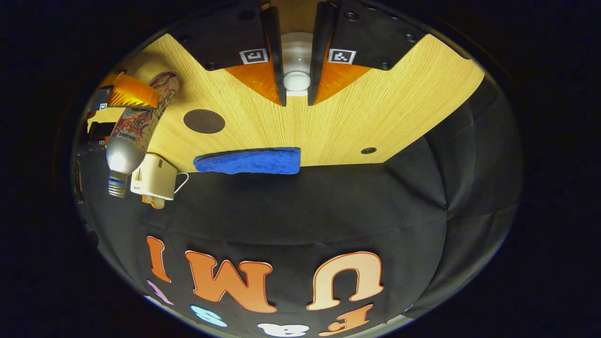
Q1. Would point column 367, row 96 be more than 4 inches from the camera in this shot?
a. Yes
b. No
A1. a. Yes

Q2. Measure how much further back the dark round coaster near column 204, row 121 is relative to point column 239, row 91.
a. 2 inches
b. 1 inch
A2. a. 2 inches

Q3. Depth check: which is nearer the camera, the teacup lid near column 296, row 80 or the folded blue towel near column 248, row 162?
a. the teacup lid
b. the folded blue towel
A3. a. the teacup lid

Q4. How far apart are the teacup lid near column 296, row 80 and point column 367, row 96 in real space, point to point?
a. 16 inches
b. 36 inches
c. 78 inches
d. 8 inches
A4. d. 8 inches

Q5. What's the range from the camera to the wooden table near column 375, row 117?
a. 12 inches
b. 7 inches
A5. a. 12 inches

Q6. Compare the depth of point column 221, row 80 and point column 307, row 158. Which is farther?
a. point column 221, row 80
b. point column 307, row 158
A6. b. point column 307, row 158

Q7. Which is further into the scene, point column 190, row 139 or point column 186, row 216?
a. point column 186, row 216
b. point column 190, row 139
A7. a. point column 186, row 216

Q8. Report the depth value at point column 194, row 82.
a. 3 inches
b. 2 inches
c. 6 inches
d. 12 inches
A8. c. 6 inches

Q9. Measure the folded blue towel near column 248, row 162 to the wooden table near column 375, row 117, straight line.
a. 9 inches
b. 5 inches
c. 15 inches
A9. c. 15 inches

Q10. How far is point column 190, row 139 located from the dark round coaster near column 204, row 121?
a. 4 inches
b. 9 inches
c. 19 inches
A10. a. 4 inches

